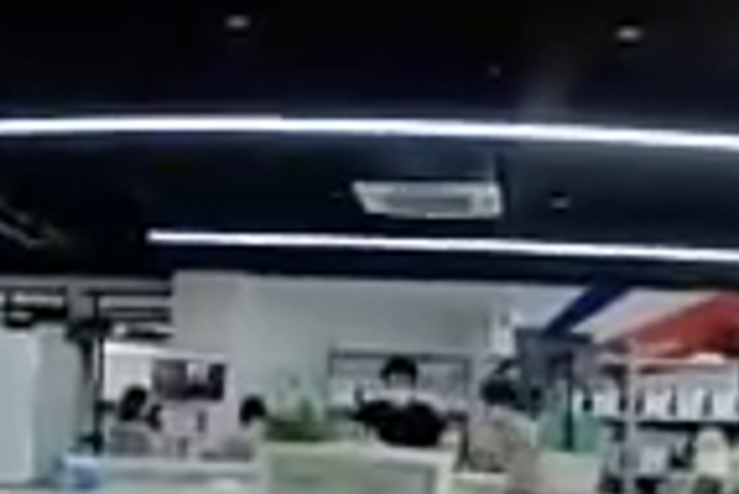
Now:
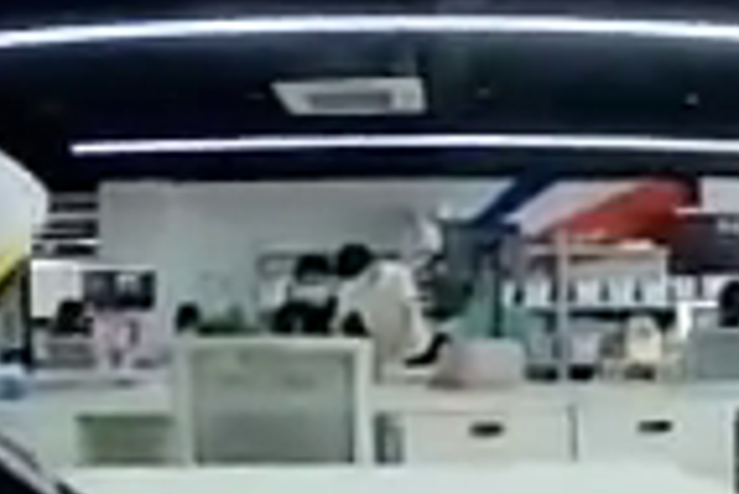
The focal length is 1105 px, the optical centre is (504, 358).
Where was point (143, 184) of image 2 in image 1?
[218, 275]
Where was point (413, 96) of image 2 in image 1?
[491, 201]
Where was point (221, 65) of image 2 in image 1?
[301, 162]
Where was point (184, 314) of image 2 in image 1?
[250, 407]
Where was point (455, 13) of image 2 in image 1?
[536, 120]
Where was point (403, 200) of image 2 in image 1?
[476, 304]
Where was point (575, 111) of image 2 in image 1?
[651, 222]
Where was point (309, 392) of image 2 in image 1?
out of view
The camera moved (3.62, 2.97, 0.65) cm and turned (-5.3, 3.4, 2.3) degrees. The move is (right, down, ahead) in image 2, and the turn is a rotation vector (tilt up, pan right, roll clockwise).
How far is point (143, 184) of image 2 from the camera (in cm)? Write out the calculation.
Same point in image 1: (218, 275)
Lens distortion: too large to triangulate
Depth by eye ≈ 490.5 cm
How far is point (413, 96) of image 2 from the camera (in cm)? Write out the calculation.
Same point in image 1: (491, 201)
Lens distortion: small
With the camera's turn undone = (491, 201) rotated by (5.3, -3.4, -2.3) degrees = (416, 96)
Disparity in x = 416 − 413 = 3 px, too small to triangulate
Depth by eye ≈ 497.9 cm
